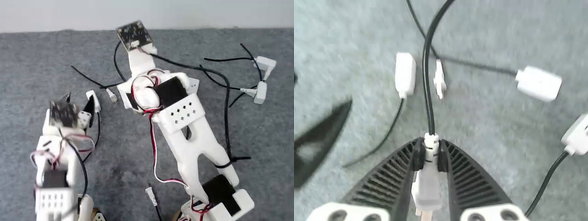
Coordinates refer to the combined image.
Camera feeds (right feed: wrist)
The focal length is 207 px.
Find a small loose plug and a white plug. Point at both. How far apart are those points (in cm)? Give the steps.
Small loose plug: pixel (439, 80), depth ~ 28.1 cm
White plug: pixel (427, 184), depth ~ 12.6 cm
Offset in the image plane ~ 8.6 cm
Depth offset = 28.1 - 12.6 = 15.5 cm
Total distance = sqrt(offset in the image plane**2 + depth offset**2) = sqrt(8.6**2 + 15.5**2) = 17.7 cm
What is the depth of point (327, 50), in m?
0.322
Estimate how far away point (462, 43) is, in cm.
31.2
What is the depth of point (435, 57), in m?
0.310
